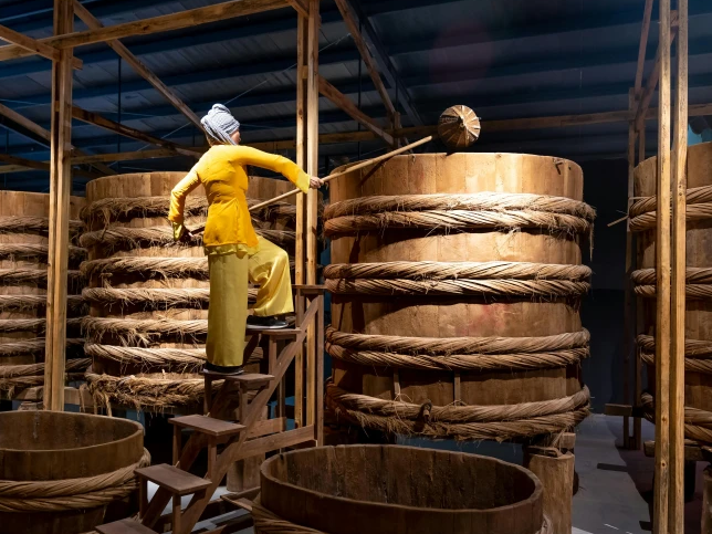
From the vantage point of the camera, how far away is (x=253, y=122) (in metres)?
8.68

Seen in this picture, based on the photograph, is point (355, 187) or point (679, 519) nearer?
point (679, 519)

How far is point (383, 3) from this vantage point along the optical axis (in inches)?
237

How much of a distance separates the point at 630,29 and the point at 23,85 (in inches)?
292

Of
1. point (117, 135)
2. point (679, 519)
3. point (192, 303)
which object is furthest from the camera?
point (117, 135)

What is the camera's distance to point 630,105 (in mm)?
5954

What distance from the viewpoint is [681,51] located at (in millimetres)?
3285

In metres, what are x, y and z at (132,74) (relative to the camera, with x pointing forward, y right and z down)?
(7.84, -2.78, -2.39)

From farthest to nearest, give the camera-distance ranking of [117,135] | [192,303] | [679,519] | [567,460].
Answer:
[117,135] > [192,303] > [567,460] > [679,519]

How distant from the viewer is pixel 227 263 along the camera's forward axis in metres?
3.69

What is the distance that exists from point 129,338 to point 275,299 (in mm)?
1446

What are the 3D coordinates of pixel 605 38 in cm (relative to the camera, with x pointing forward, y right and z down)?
(622, 248, -227)

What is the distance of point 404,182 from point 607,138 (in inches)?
208

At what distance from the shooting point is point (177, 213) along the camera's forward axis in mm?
3984

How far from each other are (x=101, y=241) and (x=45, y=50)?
1.70m

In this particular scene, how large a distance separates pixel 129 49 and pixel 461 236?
515cm

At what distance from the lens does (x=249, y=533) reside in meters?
3.93

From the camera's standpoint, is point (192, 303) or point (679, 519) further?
point (192, 303)

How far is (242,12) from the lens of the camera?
4.38m

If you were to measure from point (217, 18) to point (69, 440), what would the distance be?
3060mm

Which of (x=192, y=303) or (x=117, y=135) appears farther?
(x=117, y=135)

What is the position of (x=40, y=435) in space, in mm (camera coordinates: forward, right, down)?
(4207, -2096, 1116)

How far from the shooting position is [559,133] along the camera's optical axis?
8222mm
